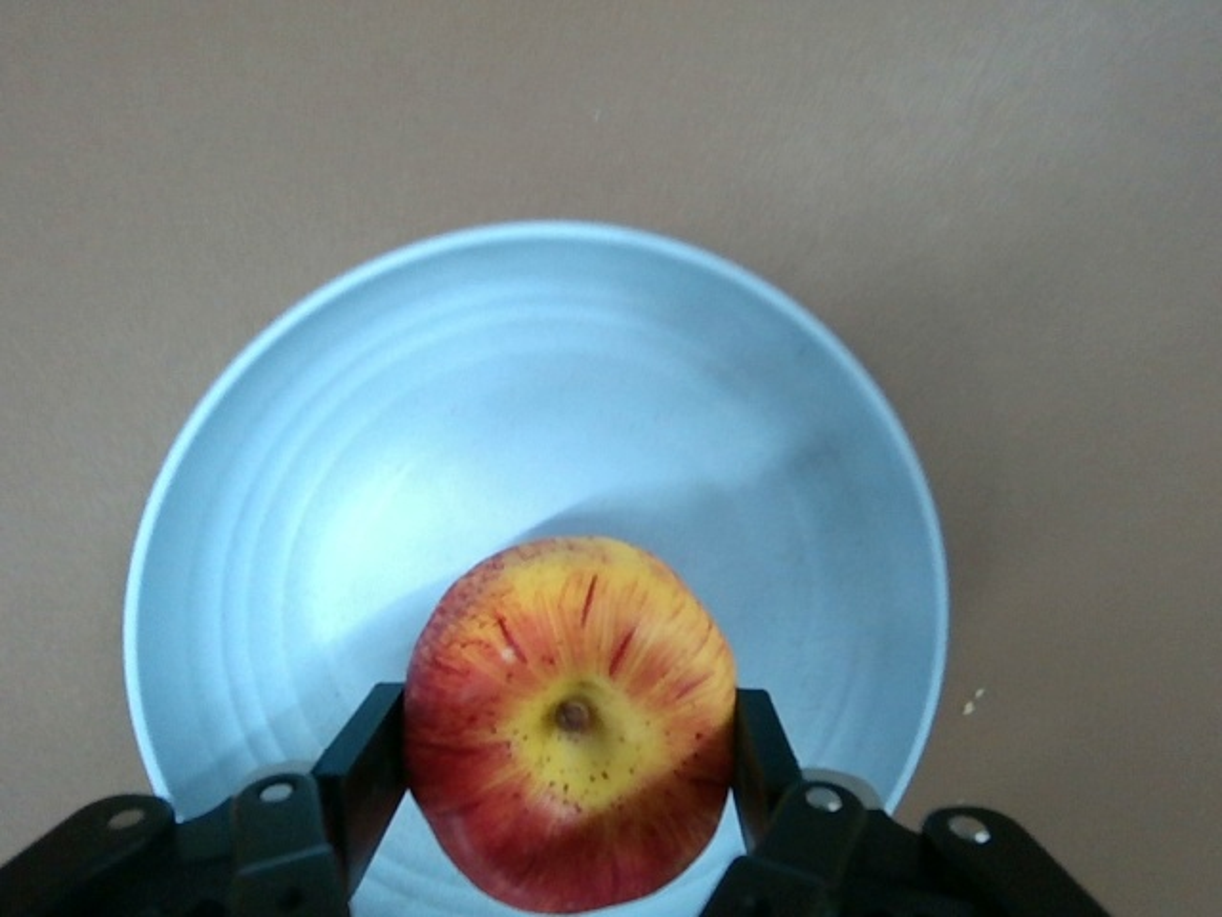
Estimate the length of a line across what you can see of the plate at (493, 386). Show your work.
Physical size ≈ 19.1 cm
Edges: (142, 522), (934, 511)
Size in pixels = √((934 - 142)² + (522 - 511)²) = 792 px
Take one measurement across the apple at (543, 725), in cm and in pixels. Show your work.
Physical size ≈ 6.0 cm
Edges: (405, 725), (732, 725)
Size in pixels = 732 - 405 = 327 px
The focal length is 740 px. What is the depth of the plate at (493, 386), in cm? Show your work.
Depth = focal length × physical size / size in pixels = 740 × 19.1 / 792 = 17.8 cm
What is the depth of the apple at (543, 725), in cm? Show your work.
Depth = focal length × physical size / size in pixels = 740 × 6.0 / 327 = 13.6 cm
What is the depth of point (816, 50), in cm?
20.2
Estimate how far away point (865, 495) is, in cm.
19.6
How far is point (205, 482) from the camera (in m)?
0.176
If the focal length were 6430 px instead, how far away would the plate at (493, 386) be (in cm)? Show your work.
Depth = focal length × physical size / size in pixels = 6430 × 19.1 / 792 = 155.1 cm
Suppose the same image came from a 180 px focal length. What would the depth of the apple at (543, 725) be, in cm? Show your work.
Depth = focal length × physical size / size in pixels = 180 × 6.0 / 327 = 3.3 cm
